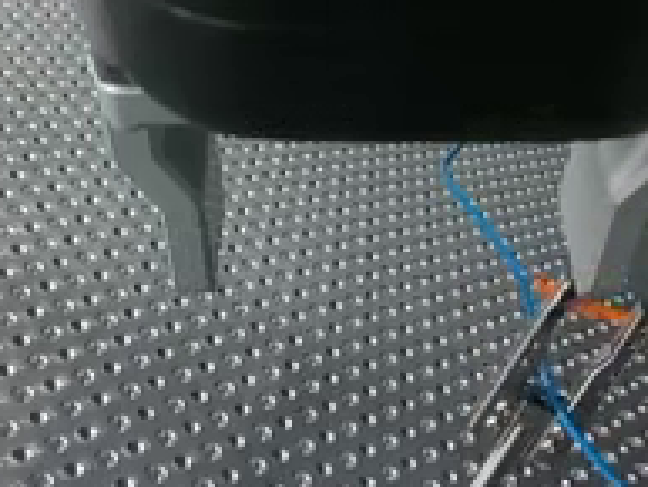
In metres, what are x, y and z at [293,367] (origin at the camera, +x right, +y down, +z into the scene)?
(-0.015, 0.060, 0.491)

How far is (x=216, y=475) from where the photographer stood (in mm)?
416

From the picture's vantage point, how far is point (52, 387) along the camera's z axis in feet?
1.40

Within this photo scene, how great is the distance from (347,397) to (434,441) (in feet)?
0.15

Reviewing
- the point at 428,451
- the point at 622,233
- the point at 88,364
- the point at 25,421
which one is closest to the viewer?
the point at 622,233

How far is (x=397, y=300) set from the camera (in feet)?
1.86

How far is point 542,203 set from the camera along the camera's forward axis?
0.74m

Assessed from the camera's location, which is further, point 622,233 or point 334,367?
point 334,367

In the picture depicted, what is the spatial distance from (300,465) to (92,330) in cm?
11.1

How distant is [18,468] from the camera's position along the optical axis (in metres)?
0.38

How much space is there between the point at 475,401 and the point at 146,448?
7.21 inches

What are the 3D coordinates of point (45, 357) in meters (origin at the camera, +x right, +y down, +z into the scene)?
(-0.118, 0.048, 0.435)

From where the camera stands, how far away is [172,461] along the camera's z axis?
41.3 centimetres

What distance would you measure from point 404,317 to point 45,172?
0.21m

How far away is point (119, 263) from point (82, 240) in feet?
0.08

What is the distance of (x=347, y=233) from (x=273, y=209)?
4.7 cm

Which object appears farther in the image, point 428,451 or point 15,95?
point 15,95

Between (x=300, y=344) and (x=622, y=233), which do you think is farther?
(x=300, y=344)

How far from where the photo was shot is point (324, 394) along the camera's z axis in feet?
1.57

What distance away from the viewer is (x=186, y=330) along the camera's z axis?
0.48 meters

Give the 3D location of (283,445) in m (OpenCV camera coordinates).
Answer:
(-0.017, 0.087, 0.444)

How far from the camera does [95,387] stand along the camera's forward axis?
0.43 m

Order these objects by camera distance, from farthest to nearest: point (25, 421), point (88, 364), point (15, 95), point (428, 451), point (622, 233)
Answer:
point (15, 95) > point (428, 451) > point (88, 364) > point (25, 421) > point (622, 233)
